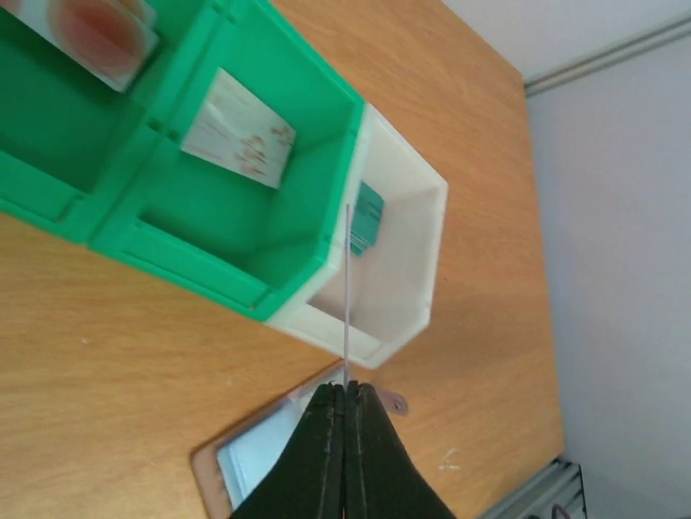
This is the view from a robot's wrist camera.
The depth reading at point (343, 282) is 39.3 cm.
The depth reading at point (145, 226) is 22.6 cm.
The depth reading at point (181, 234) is 28.6 cm.
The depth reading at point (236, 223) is 31.9 cm.
